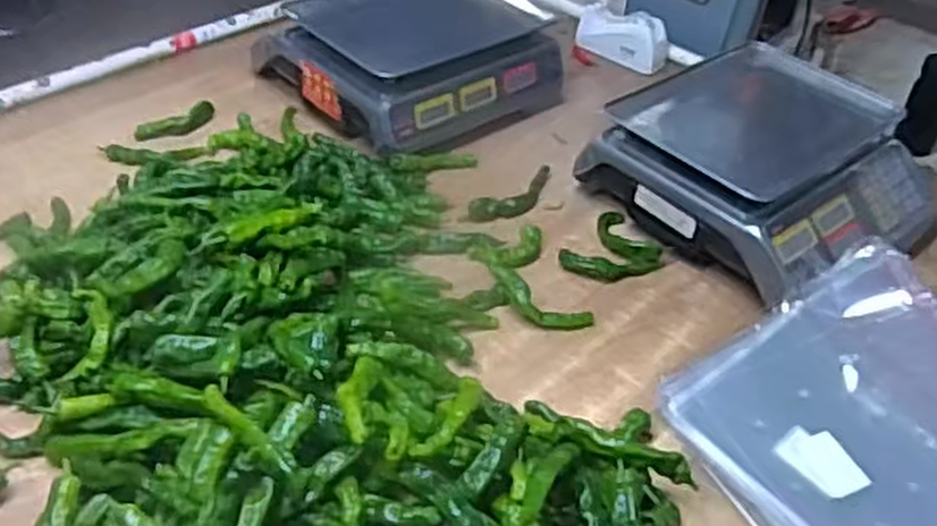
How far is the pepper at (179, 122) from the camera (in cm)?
118.7
